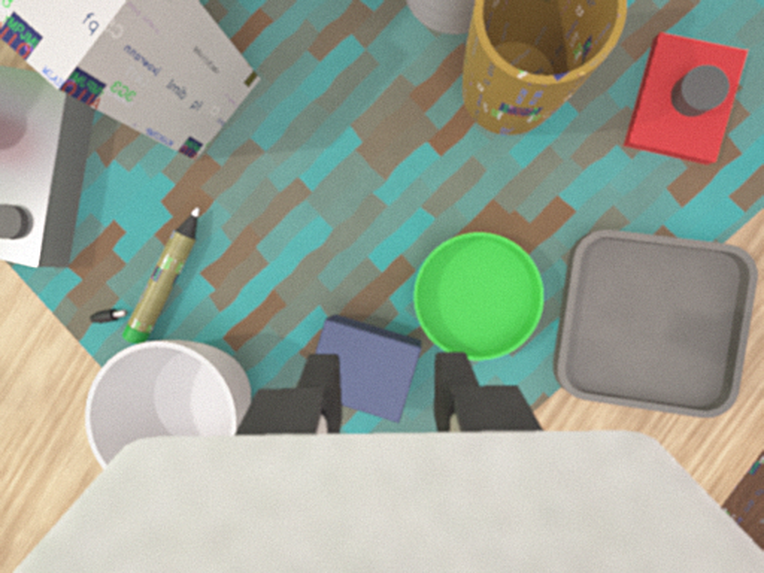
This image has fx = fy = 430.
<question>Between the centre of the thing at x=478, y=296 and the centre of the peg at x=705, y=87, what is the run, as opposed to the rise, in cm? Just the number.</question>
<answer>22.2</answer>
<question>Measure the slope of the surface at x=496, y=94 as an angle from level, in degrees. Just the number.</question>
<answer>89</answer>
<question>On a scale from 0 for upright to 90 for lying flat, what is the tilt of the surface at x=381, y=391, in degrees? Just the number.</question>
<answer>90</answer>
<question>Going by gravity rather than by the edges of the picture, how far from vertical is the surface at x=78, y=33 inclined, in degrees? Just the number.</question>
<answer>90</answer>
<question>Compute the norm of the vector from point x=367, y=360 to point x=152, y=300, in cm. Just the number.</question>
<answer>18.8</answer>
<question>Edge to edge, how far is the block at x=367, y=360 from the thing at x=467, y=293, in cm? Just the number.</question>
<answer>0.8</answer>
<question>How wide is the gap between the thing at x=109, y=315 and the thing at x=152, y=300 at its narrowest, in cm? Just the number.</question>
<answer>0.8</answer>
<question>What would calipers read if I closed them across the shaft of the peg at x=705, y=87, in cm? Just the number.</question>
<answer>3.3</answer>
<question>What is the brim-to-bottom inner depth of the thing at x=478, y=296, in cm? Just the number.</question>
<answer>1.9</answer>
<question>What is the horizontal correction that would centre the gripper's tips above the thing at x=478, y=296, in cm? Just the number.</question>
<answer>5.8</answer>
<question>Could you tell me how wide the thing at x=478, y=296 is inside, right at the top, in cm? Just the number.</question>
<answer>9.3</answer>
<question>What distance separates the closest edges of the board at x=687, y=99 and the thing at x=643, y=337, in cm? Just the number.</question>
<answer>6.1</answer>
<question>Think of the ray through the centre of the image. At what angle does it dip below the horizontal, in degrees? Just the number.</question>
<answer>85</answer>
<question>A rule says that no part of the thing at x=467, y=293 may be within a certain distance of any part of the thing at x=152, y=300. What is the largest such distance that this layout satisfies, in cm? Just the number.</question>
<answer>18.9</answer>
